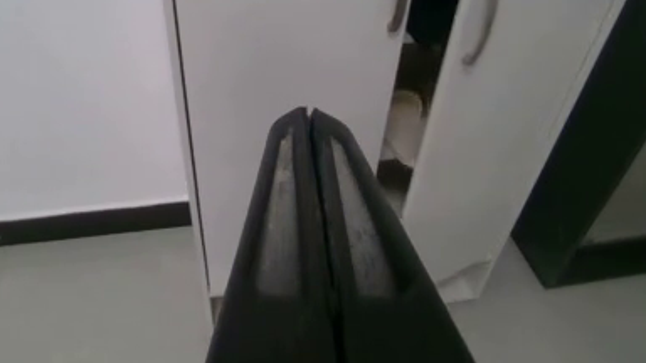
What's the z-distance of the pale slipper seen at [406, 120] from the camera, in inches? 33.0
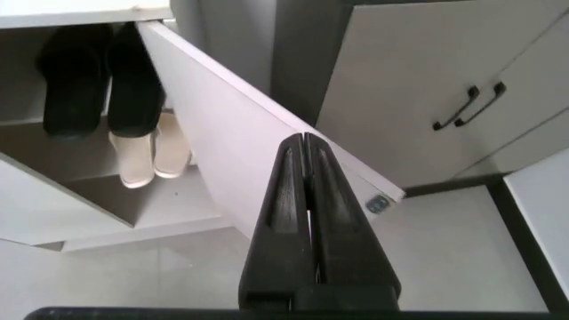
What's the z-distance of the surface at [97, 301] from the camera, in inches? 33.1
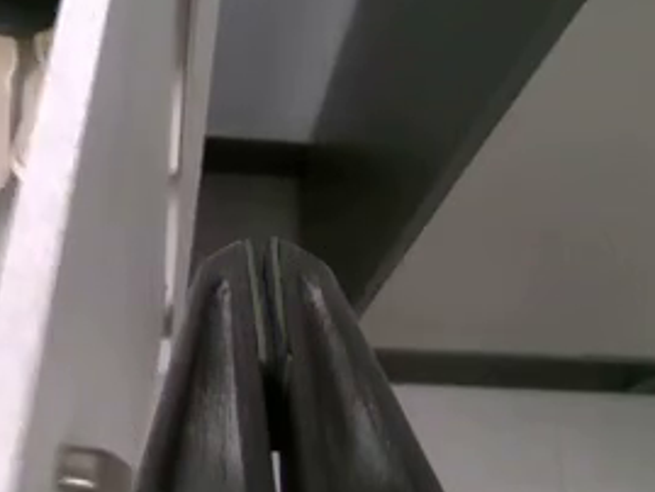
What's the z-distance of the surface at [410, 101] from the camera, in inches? 25.8
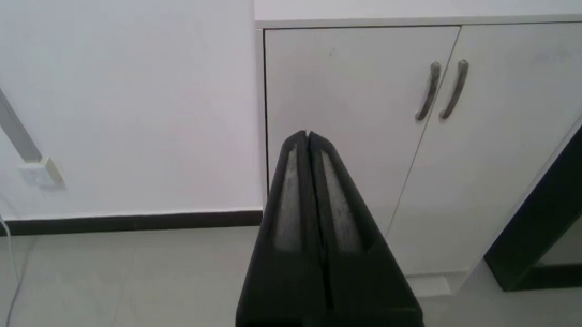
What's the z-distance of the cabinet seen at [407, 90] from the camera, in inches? 19.4
